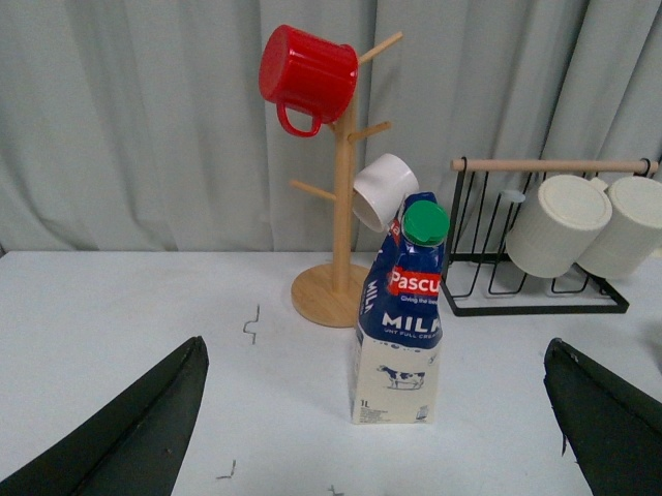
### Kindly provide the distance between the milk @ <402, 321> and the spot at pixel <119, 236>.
About 0.479 metres.

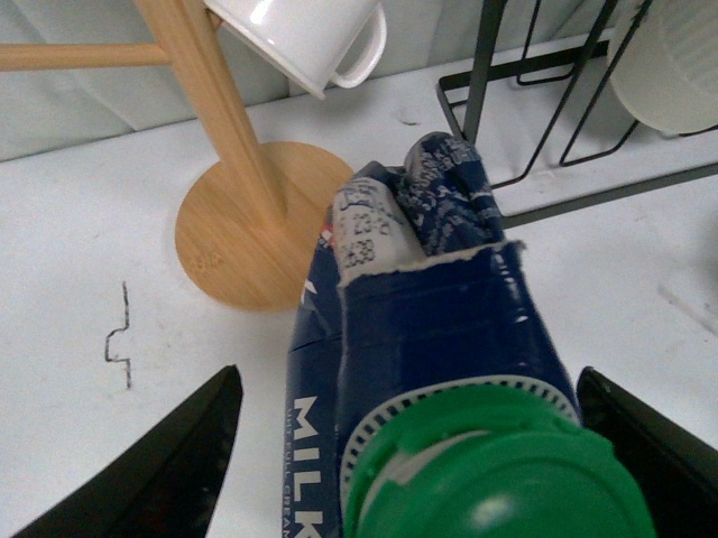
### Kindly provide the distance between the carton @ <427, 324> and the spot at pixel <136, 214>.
About 0.306 metres.

